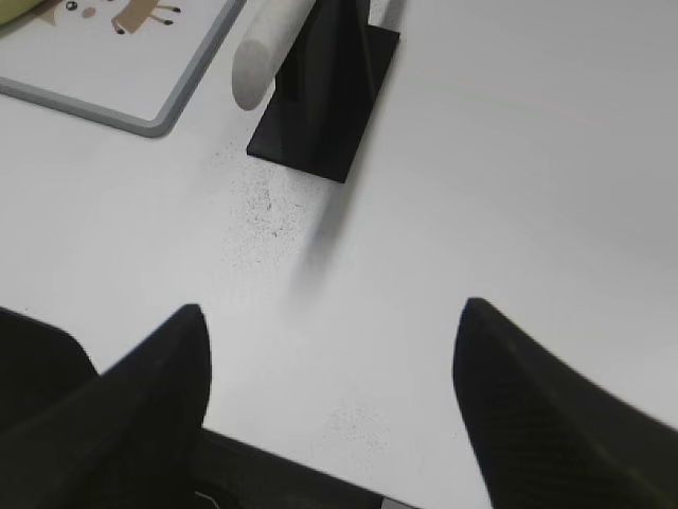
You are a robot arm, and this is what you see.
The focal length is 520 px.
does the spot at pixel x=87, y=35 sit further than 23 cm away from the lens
Yes.
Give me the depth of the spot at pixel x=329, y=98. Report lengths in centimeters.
Estimated at 38.0 cm.
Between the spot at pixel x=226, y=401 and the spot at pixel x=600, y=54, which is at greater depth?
The spot at pixel x=600, y=54, by depth.
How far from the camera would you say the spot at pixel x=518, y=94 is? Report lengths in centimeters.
About 42.3 cm from the camera.
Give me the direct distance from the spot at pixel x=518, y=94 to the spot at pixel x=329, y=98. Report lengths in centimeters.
Just about 15.8 cm.
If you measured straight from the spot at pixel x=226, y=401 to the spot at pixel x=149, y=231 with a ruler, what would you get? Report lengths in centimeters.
About 12.8 cm, straight-line.
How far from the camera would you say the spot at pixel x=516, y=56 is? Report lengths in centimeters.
About 44.0 cm.
